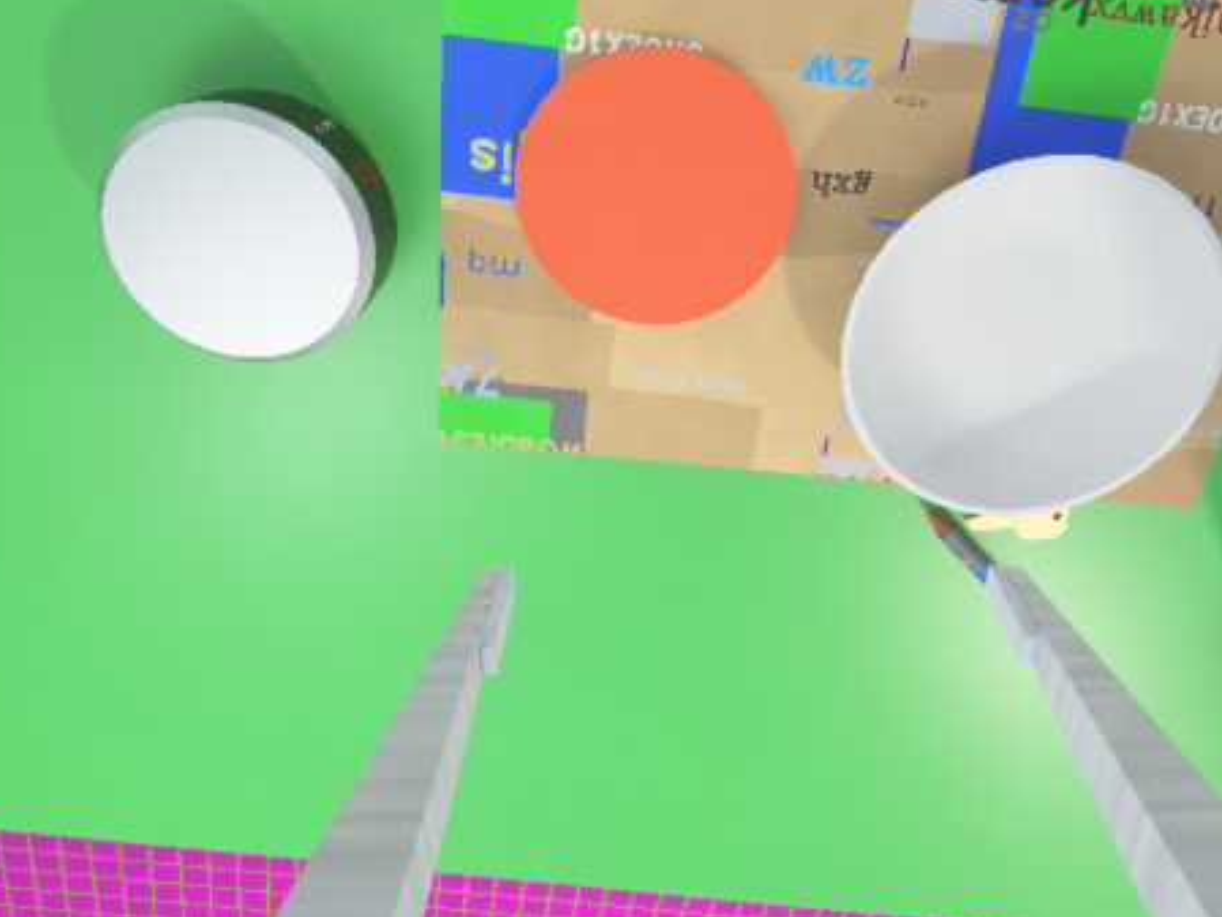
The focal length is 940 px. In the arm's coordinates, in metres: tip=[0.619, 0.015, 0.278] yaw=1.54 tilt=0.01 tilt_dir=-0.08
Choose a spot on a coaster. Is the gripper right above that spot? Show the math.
Coaster: pixel (654, 186)
Where the gripper would land: (701, 174)
Gap right in the picture ≈ -0.016 m
Gap up in the picture ≈ -0.004 m
Picture right, in the arm's axes = (cos(yaw), sin(yaw)) = (cos(1.54), sin(1.54)) = (0.031, 1.000)
Picture up, in the arm's axes = (-sin(yaw), cos(yaw)) = (-1.000, 0.031)
Move = gap right × picture right + gap up × picture up = -0.016 × (0.031, 1.000) + (-0.004) × (-1.000, 0.031) = (0.004, -0.016) m
Target = tip + move = (0.619, 0.015) + (0.004, -0.016) = (0.623, -0.001) m
Distance to move = √(0.004² + (-0.016)²) = 0.016 m
Lined up (within 0.02 m)? 0.016 < 0.02, so yes
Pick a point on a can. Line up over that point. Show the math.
Can: pixel (246, 224)
Where the gripper would land: (701, 174)
Gap right in the picture ≈ -0.142 m
Gap up in the picture ≈ -0.009 m
Picture right, in the arm's axes = (cos(yaw), sin(yaw)) = (cos(1.54), sin(1.54)) = (0.031, 1.000)
Picture up, in the arm's axes = (-sin(yaw), cos(yaw)) = (-1.000, 0.031)
Move = gap right × picture right + gap up × picture up = -0.142 × (0.031, 1.000) + (-0.009) × (-1.000, 0.031) = (0.005, -0.142) m
Target = tip + move = (0.619, 0.015) + (0.005, -0.142) = (0.624, -0.127) m
Distance to move = √(0.005² + (-0.142)²) = 0.142 m
Lined up already (within 0.02 m)? 0.142 ≥ 0.02, so no
